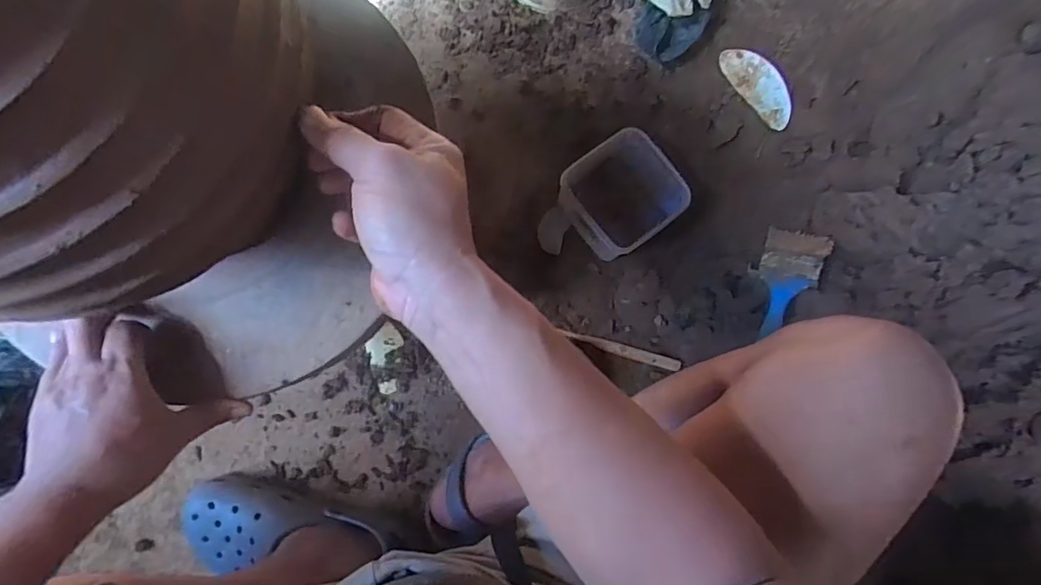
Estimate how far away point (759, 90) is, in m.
0.81
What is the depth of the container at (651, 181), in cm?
73.5
